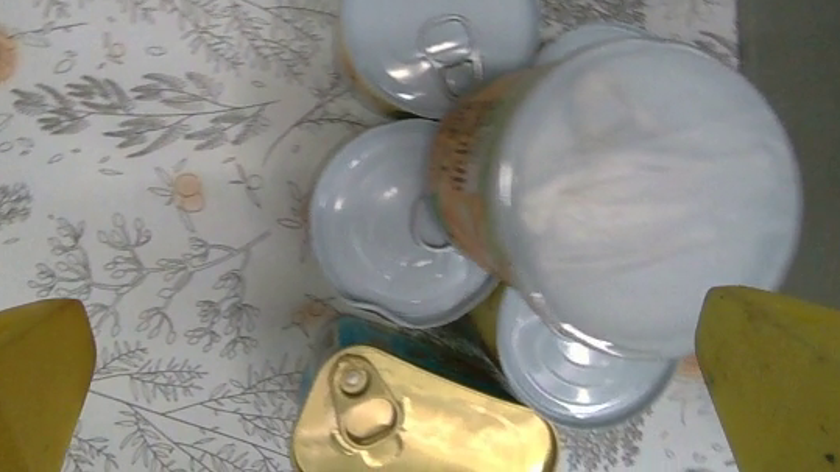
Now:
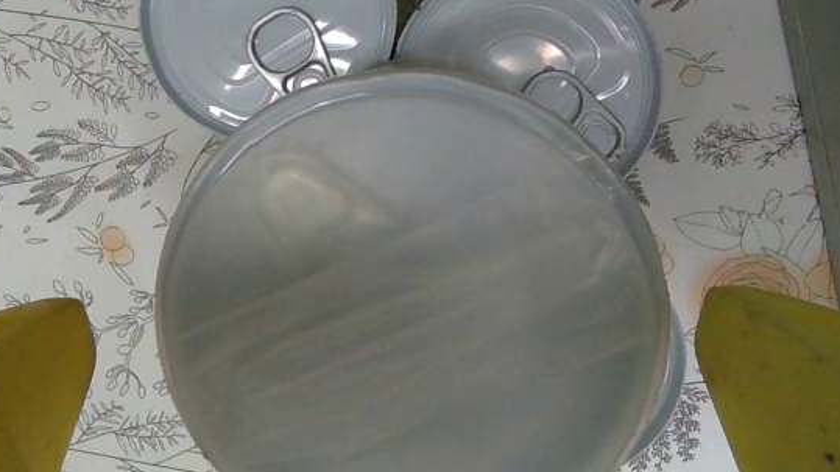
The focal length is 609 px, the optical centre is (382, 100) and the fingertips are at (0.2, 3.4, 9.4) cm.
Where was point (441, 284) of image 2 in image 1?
[685, 170]
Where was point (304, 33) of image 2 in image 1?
[464, 39]
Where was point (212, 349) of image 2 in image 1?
[548, 183]
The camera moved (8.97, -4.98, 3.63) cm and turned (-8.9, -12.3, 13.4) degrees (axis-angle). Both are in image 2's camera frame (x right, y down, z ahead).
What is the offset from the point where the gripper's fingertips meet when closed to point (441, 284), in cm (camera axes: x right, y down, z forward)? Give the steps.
Same point in image 1: (685, 170)
Lens distortion: small
With the camera's turn undone = (685, 170) rotated by (8.9, 12.3, -13.4) degrees = (869, -21)
Disparity in x = 869 − 441 = 428 px
Pixels from centre = 869 − 382 = 487 px
Depth = (focal length × move right − pixels from centre × move ahead) ÷ disparity = (609 × 8.97 − 487 × 3.63) ÷ 428 = (5462.73 − 1767.81) ÷ 428 = 3694.92 ÷ 428 = 8.6 cm
Right of the camera = (x − centre x) × depth ÷ focal length = (441 − 382) × 8.6 ÷ 609 = 0.8 cm
Down from the camera = (y − centre y) × depth ÷ focal length = (284 − 100) × 8.6 ÷ 609 = 2.6 cm
From the fingertips = (right, down, depth) − fingertips = (0.8, 2.6, 8.6) − (0.2, 3.4, 9.4) = (0.6, -0.8, -0.8) cm
Between the fingers? maybe
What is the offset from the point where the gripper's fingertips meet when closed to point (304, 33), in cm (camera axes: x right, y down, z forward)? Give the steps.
Same point in image 1: (464, 39)
Lens distortion: small
With the camera's turn undone = (464, 39) rotated by (8.9, 12.3, -13.4) degrees = (577, -99)
Disparity in x = 577 − 304 = 273 px
Pixels from centre = 577 − 382 = 195 px
Depth = (focal length × move right − pixels from centre × move ahead) ÷ disparity = (609 × 8.97 − 195 × 3.63) ÷ 273 = (5462.73 − 707.85) ÷ 273 = 4754.88 ÷ 273 = 17.4 cm
Right of the camera = (x − centre x) × depth ÷ focal length = (304 − 382) × 17.4 ÷ 609 = -2.2 cm
Down from the camera = (y − centre y) × depth ÷ focal length = (33 − 100) × 17.4 ÷ 609 = -1.9 cm
From the fingertips = (right, down, depth) − fingertips = (-2.2, -1.9, 17.4) − (0.2, 3.4, 9.4) = (-2.4, -5.3, 8.0) cm
Between the fingers? no
